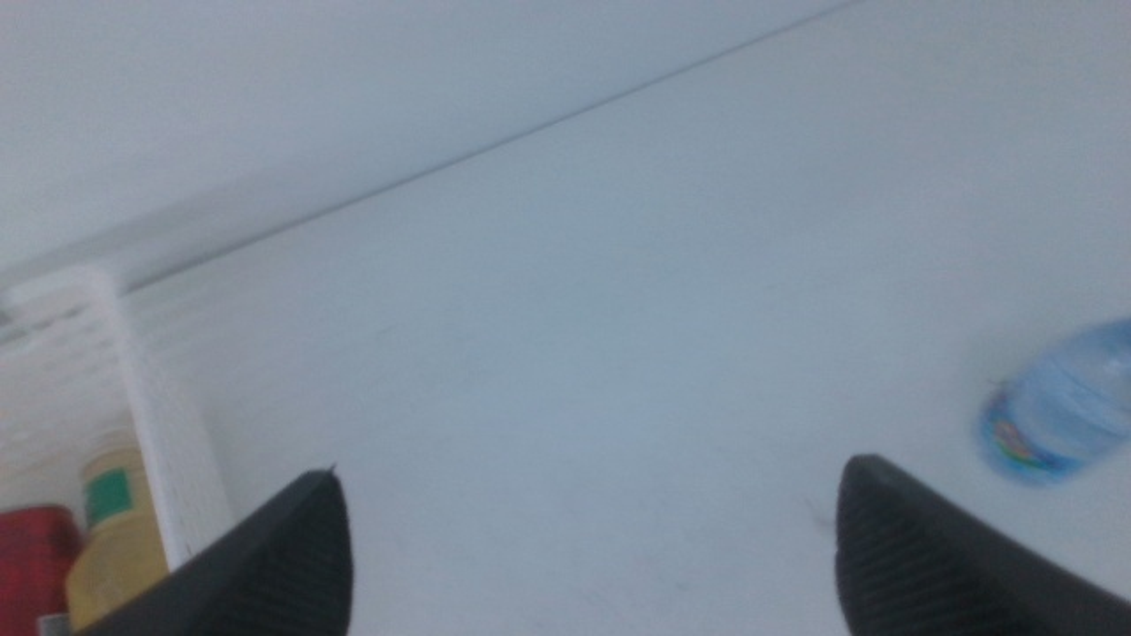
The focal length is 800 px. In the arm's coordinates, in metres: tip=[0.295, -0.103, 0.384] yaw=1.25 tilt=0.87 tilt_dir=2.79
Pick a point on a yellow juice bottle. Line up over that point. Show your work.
Yellow juice bottle: pixel (117, 529)
Spot straight below the gripper: below the picture
Gap right in the picture ≈ -0.246 m
Gap up in the picture ≈ 0.090 m
Picture right, in the arm's axes = (cos(yaw), sin(yaw)) = (cos(1.25), sin(1.25)) = (0.315, 0.949)
Picture up, in the arm's axes = (-sin(yaw), cos(yaw)) = (-0.949, 0.315)
Move = gap right × picture right + gap up × picture up = -0.246 × (0.315, 0.949) + 0.090 × (-0.949, 0.315) = (-0.163, -0.205) m
Target = tip + move = (0.295, -0.103) + (-0.163, -0.205) = (0.132, -0.308) m
Length of the move = √((-0.163)² + (-0.205)²) = 0.262 m
Lined up already (within 0.02 m)? 0.262 ≥ 0.02, so no
